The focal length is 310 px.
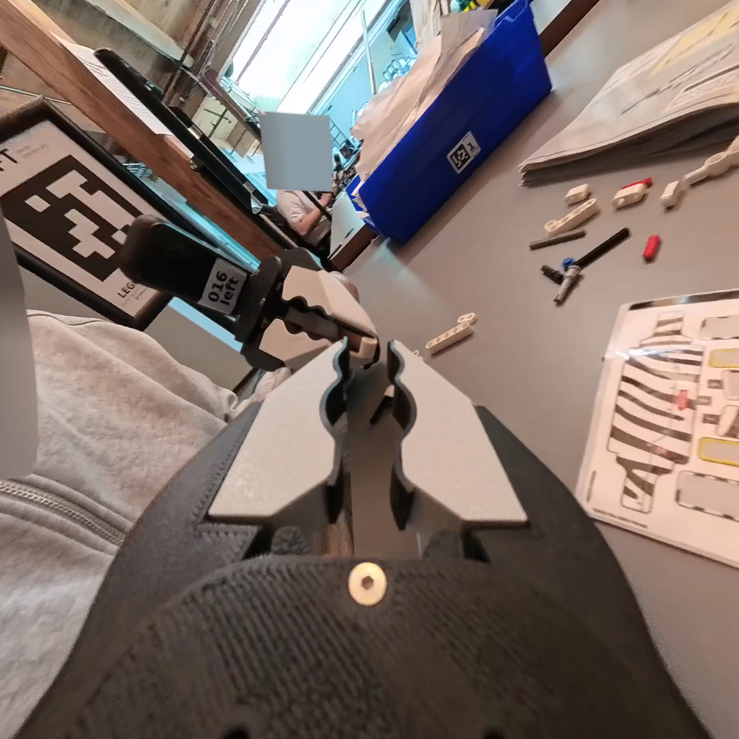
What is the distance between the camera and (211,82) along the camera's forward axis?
15.118 ft

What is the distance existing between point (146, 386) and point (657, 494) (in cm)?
36.9

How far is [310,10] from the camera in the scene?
175.88 inches

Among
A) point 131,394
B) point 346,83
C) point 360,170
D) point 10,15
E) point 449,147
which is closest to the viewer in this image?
point 131,394

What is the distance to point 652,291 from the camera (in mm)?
154

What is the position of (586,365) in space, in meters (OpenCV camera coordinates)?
(0.109, -0.002, 0.156)

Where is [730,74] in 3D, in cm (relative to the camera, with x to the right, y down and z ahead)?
(19.6, -16.0, 16.8)

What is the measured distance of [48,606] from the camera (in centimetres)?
17.2

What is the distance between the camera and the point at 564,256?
8.36 inches

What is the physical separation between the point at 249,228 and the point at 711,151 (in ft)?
5.98

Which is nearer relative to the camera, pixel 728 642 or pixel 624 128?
pixel 728 642

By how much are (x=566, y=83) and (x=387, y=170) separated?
240 millimetres

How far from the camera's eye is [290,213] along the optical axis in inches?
85.25

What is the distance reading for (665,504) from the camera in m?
0.11

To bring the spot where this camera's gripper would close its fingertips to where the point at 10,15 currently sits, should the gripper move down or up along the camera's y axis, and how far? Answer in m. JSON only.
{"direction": "up", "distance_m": 1.332}

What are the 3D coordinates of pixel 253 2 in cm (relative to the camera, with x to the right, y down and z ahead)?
(-156.3, -494.2, 417.5)

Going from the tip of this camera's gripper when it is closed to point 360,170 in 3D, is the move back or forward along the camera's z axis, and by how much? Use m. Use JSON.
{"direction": "forward", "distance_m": 0.296}

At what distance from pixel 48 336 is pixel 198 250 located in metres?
0.18

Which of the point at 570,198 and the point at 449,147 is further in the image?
the point at 449,147

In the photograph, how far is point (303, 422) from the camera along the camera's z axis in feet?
0.28

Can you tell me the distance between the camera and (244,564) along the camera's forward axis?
5.2 cm

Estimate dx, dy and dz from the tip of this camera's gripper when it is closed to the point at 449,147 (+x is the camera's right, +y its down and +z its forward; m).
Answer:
(0.107, -0.283, 0.263)

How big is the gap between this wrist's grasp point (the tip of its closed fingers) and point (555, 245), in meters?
0.17

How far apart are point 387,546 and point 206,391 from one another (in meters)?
0.30

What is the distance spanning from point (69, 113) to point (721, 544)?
520.9 centimetres

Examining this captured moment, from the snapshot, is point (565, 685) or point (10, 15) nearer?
point (565, 685)

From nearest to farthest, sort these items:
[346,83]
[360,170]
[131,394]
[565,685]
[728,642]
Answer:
[565,685] < [728,642] < [131,394] < [360,170] < [346,83]
